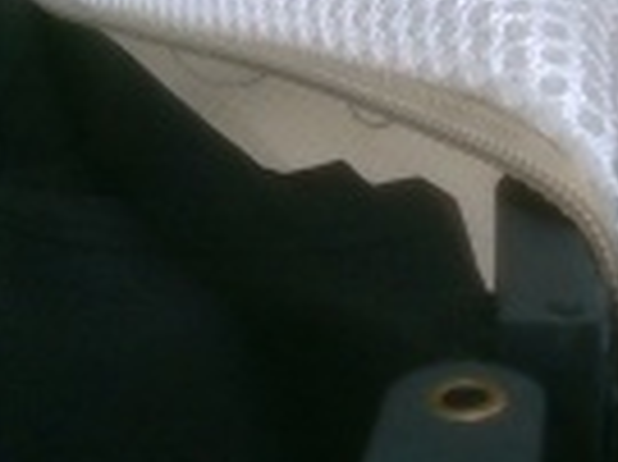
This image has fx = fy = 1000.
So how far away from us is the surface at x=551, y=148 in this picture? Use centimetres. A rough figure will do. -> 10 centimetres
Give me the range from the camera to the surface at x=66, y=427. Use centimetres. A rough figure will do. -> 15 centimetres
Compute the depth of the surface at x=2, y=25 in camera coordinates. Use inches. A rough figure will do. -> 8 inches
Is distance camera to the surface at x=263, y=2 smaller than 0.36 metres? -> yes
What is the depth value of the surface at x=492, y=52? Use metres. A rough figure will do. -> 0.11 metres
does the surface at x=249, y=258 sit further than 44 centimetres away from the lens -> no
